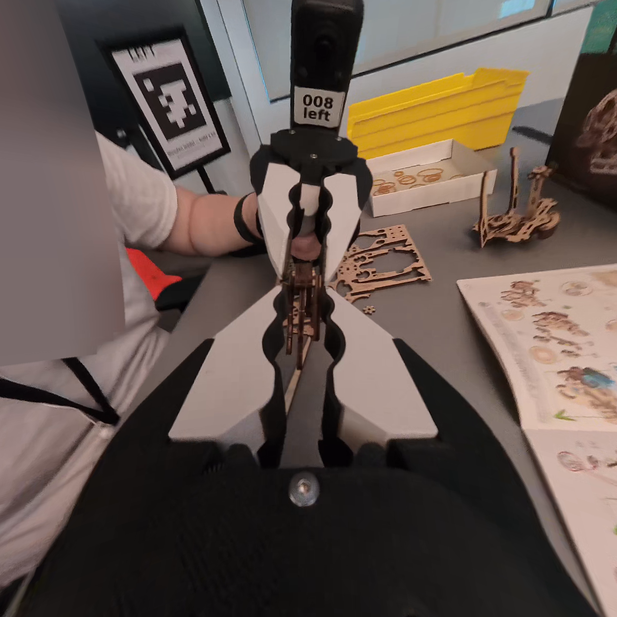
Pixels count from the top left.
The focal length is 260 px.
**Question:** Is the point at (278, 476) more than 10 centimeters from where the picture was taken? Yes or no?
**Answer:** No

